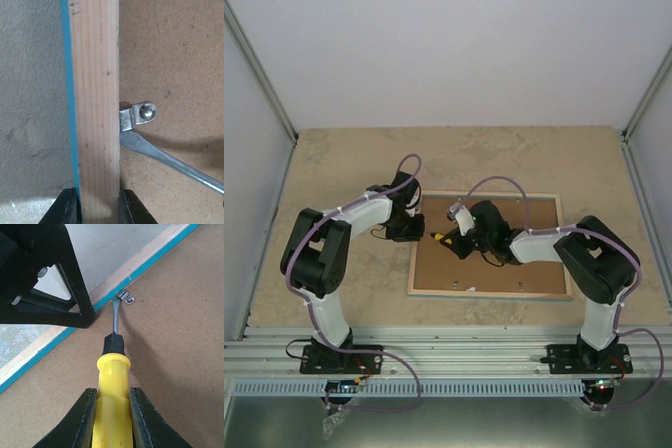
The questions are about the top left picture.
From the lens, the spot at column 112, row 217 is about 8.5 cm away.
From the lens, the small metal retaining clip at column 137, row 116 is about 8.8 cm away.
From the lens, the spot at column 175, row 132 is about 9.4 cm away.
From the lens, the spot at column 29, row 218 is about 9.9 cm away.
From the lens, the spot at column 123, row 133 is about 9.0 cm away.
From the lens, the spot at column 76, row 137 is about 7.6 cm away.
